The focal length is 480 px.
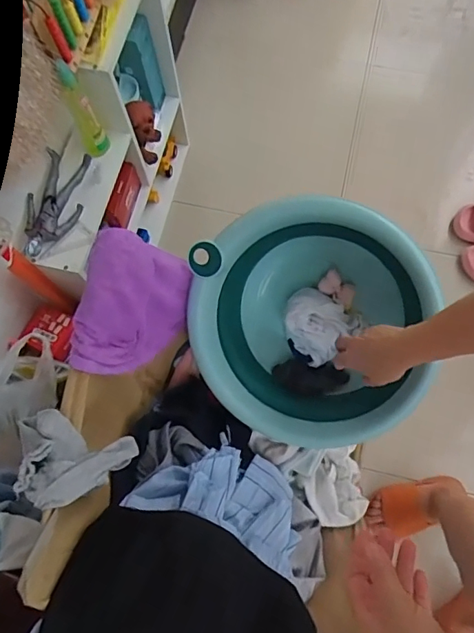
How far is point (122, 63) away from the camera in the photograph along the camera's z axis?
101.8 cm

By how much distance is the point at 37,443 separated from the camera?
580 mm

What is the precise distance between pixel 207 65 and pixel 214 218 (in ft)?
3.419

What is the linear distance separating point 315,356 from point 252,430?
16.1cm

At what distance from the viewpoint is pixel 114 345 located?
2.169 ft

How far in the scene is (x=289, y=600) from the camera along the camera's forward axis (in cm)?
58.9

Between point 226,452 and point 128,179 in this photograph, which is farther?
point 128,179

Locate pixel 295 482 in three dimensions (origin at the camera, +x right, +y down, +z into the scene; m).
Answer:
(0.099, 0.278, 0.801)

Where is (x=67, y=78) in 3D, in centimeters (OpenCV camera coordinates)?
(-27.7, -38.9, 78.2)

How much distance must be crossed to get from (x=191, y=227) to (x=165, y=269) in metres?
0.688

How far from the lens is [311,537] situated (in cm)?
74.0

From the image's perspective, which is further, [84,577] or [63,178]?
[63,178]

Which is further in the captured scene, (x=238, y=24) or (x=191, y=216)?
(x=238, y=24)

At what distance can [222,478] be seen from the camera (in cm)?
68.0

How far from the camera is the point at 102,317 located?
631 mm

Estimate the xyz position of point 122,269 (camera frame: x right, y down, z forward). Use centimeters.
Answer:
(-14.5, -5.9, 60.4)

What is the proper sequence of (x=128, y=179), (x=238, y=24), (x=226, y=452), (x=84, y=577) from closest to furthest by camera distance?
(x=84, y=577) < (x=226, y=452) < (x=128, y=179) < (x=238, y=24)

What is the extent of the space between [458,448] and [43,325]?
5.219ft

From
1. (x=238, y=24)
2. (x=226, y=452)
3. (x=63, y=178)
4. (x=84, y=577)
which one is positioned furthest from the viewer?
(x=238, y=24)

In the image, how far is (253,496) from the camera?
2.314ft

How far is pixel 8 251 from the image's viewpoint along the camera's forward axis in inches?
31.11

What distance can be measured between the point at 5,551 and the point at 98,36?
83.1 cm

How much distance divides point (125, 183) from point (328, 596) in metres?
0.874
